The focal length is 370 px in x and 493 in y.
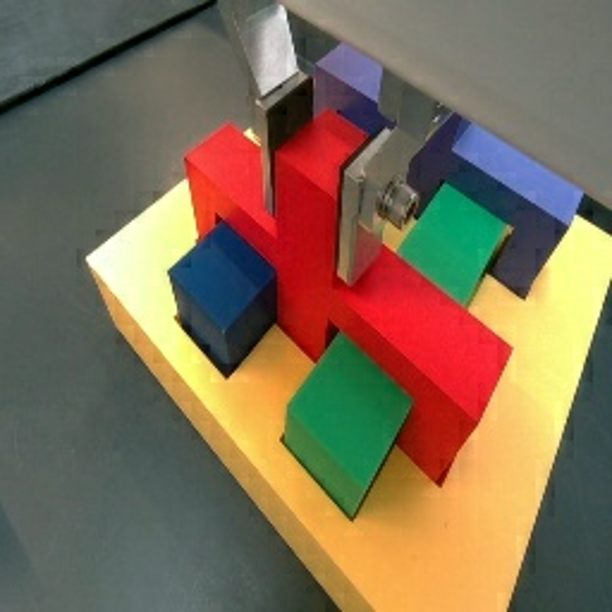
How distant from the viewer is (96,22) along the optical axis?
38.1cm

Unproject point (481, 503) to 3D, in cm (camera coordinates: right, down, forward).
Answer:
(7.7, 6.3, 15.6)

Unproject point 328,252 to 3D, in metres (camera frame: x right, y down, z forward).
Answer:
(0.011, -0.015, 0.136)

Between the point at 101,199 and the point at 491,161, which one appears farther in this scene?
the point at 101,199

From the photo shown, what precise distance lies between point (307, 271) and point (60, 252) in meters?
0.216

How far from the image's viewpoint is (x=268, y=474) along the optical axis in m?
0.157

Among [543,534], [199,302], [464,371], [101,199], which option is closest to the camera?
[464,371]

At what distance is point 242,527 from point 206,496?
0.024 metres

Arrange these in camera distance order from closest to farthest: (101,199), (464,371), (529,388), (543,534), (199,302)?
1. (464,371)
2. (199,302)
3. (529,388)
4. (543,534)
5. (101,199)

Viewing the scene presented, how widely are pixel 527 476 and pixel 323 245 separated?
0.120m

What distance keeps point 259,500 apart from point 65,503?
10.5 centimetres

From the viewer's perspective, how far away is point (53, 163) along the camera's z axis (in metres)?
0.313

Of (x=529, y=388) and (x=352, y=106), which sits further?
(x=352, y=106)

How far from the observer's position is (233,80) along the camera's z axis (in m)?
0.387

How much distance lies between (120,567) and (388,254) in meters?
0.173

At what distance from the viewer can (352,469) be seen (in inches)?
5.21

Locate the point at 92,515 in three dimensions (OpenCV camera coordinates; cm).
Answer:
(-10.9, 8.3, 19.4)

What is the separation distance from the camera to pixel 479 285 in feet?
0.652

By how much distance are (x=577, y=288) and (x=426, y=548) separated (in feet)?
0.496

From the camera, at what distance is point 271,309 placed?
181 millimetres

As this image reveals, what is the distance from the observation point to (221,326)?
0.156 meters

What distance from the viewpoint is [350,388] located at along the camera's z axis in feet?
0.481

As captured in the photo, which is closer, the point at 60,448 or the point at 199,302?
the point at 199,302
